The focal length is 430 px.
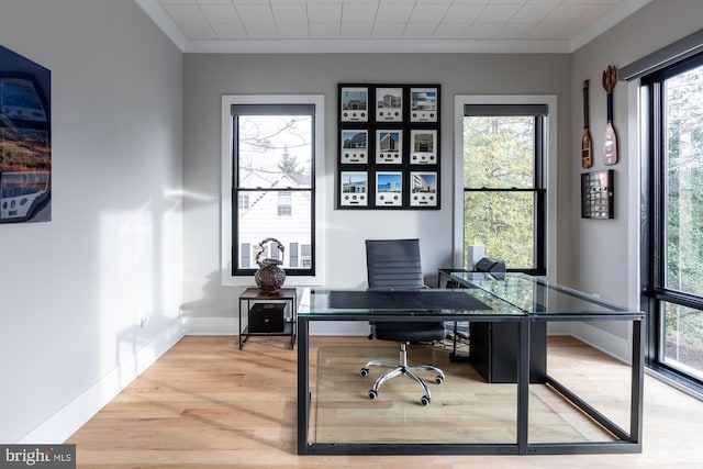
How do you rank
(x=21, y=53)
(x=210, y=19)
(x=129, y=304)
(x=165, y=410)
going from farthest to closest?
(x=210, y=19)
(x=129, y=304)
(x=165, y=410)
(x=21, y=53)

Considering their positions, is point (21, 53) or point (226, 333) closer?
point (21, 53)

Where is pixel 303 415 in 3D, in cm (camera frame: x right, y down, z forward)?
(-25, 94, 221)

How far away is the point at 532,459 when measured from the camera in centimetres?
218

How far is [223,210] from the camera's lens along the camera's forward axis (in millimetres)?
4320

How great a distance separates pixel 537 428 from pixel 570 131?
312 centimetres

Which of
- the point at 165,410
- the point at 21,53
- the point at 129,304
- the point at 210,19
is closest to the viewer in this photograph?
the point at 21,53

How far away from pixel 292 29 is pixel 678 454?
4.17m

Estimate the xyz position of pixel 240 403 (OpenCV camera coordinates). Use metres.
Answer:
(-0.73, 1.11, 2.80)

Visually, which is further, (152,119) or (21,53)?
(152,119)

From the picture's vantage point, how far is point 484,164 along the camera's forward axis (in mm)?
4434

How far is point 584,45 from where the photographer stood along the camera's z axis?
162 inches

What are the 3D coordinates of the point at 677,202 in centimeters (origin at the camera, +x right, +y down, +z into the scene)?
(242, -24, 318)

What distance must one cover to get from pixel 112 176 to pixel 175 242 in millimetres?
1317

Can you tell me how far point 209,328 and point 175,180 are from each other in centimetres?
152

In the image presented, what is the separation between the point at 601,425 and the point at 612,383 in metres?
0.80

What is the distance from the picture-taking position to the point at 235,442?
232 cm

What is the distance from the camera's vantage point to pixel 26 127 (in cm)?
207

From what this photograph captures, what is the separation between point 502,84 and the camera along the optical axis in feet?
14.3

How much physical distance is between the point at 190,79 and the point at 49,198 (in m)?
2.48

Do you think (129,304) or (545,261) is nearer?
(129,304)

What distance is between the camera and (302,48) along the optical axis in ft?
14.0

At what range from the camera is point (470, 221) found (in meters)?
4.44
